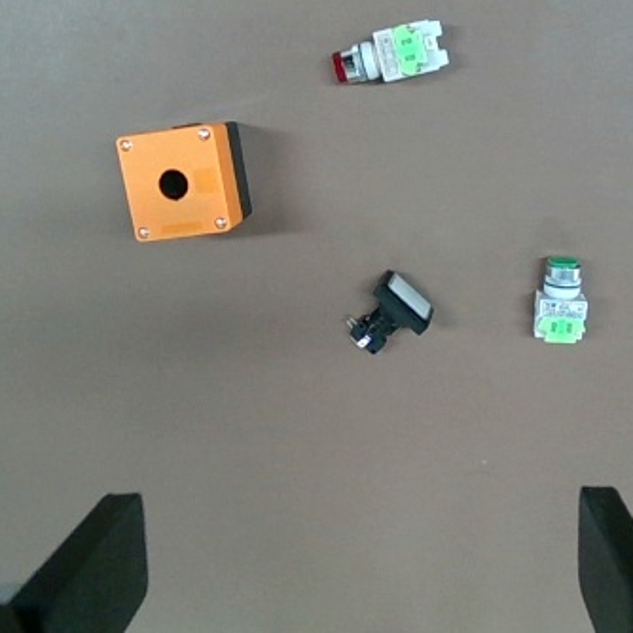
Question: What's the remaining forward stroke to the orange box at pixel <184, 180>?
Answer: approx. 37.2 centimetres

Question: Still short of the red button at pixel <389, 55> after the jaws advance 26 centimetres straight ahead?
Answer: yes

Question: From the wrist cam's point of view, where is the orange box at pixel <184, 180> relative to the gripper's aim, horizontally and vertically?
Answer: 15.5 centimetres to the left; 6.2 centimetres up

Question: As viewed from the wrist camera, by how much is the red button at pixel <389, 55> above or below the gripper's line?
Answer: 15.2 centimetres up

